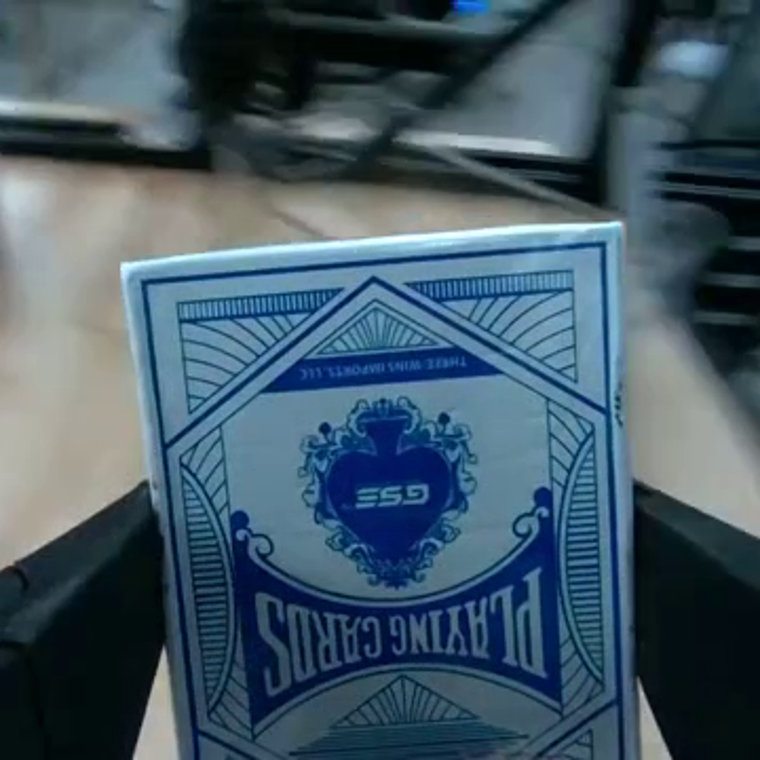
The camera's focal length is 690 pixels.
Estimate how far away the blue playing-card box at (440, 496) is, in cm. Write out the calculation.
Real size ≈ 6.4 cm
Opposite edges: (156, 507), (631, 490)
Apparent size = √((631 - 156)² + (507 - 490)²) = 475 px
Distance from the camera = focal length · real size / apparent size = 690 · 6.4 / 475 = 9.3 cm
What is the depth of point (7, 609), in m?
0.07
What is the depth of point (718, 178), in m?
0.66
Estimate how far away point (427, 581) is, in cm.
9.3
